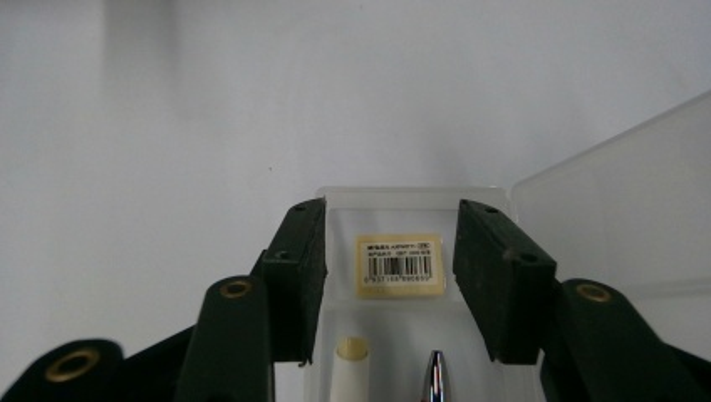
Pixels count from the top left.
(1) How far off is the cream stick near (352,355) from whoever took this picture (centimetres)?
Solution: It's 12.3 cm away.
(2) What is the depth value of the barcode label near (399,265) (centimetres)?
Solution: Depth: 13.2 cm.
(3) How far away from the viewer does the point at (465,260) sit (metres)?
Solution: That's 0.093 m.
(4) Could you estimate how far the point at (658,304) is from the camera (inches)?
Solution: 3.3 in from the camera.
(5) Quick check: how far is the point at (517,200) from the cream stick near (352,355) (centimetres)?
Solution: Looks like 8.9 cm.
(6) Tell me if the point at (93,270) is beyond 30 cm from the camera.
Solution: no
